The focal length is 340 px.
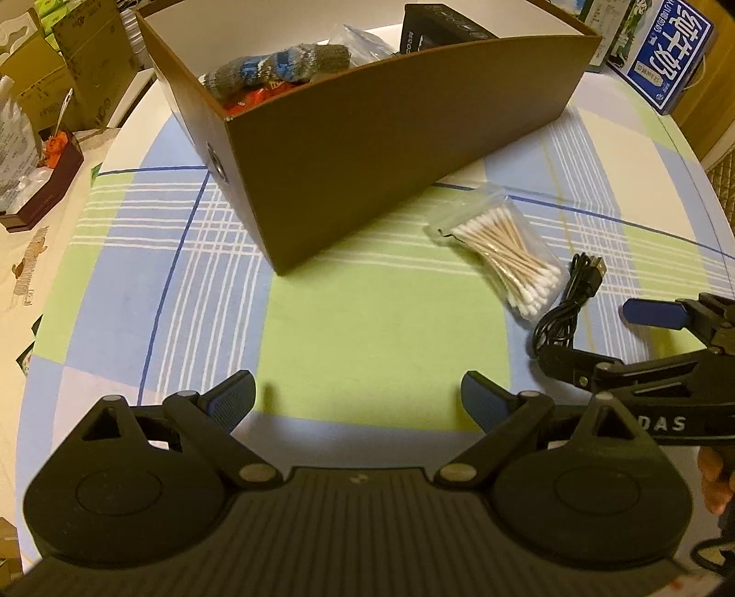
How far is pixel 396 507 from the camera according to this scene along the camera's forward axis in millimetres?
51

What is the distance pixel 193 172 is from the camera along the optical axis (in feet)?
0.77

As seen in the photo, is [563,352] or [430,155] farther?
[430,155]

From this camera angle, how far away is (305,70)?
0.726ft

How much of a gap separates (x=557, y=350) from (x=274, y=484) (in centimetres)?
15.2

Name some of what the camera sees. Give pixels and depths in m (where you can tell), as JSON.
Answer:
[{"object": "cable", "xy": [569, 299]}, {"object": "brown cardboard box", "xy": [395, 143], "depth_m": 0.163}, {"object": "checked tablecloth", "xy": [377, 330], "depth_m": 0.193}, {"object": "black box", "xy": [441, 25], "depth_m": 0.210}, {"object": "clear plastic bag", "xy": [367, 39]}]

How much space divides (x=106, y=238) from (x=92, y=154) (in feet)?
2.24

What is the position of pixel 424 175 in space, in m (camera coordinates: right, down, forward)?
(0.043, -0.077, 0.214)

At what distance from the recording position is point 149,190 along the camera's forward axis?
0.23 m

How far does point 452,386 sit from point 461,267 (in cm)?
7.6

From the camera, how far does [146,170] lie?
236 mm

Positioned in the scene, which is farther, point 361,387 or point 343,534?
point 361,387

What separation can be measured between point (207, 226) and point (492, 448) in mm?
215

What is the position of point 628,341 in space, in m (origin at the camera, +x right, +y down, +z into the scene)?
(0.200, 0.038, 0.195)

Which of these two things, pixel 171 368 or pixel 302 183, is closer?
pixel 302 183

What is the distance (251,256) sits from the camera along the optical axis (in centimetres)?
20.8

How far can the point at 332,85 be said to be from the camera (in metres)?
0.11

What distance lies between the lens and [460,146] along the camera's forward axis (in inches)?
8.31
